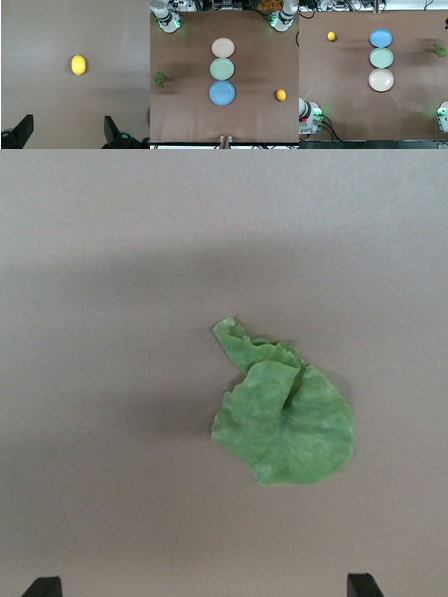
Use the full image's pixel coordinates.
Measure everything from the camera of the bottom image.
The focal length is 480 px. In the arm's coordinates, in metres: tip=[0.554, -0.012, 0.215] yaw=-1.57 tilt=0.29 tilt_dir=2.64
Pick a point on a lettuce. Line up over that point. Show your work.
Lettuce: pixel (286, 435)
Going straight down, the gripper lands at: (261, 383)
Offset right in the image: about 0.020 m
Offset up in the image: about -0.043 m
Image right, in the arm's axes = (cos(yaw), sin(yaw)) = (cos(-1.57), sin(-1.57)) = (0.001, -1.000)
Image up, in the arm's axes = (-sin(yaw), cos(yaw)) = (1.000, 0.001)
Move = offset right * image right + offset up * image up = 0.020 * (0.001, -1.000) + (-0.043) * (1.000, 0.001) = (-0.043, -0.020) m
Target = tip + move = (0.554, -0.012) + (-0.043, -0.020) = (0.511, -0.032) m
Distance to move = sqrt((-0.043)^2 + (-0.020)^2) = 0.047 m
Already lined up (within 0.02 m)? 0.047 >= 0.02, so no
